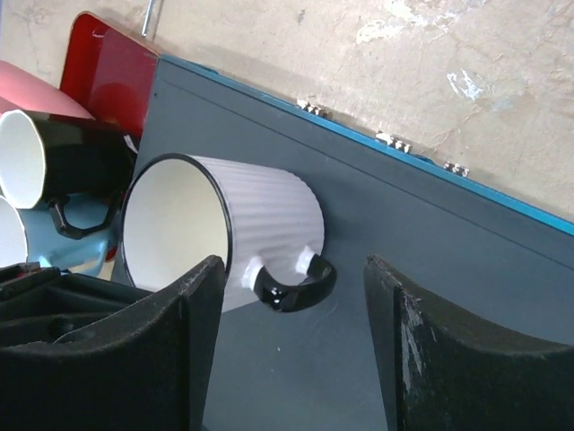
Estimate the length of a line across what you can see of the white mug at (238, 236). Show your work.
Physical size ~ 11.9 cm
Edges: (122, 219), (321, 249)
Apparent size = sqrt((321 - 122)**2 + (249 - 219)**2) = 201 px
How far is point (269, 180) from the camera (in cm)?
22.4
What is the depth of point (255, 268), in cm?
19.0
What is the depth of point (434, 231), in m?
0.231
